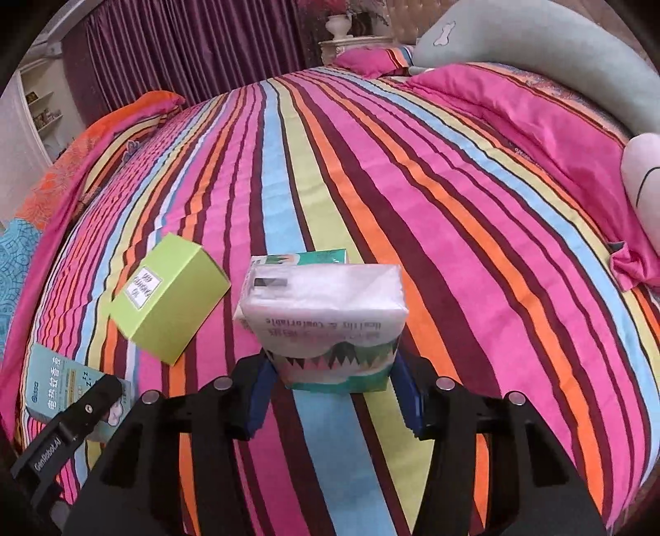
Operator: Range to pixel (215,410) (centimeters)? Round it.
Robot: 6 centimeters
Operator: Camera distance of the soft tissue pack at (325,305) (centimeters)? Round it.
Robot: 8 centimeters
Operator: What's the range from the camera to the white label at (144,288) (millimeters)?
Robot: 137 millimeters
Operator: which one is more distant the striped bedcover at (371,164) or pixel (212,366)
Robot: The striped bedcover at (371,164)
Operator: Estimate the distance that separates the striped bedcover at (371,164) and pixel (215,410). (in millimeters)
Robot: 274 millimeters
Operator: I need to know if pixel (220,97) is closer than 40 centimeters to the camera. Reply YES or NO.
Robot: NO
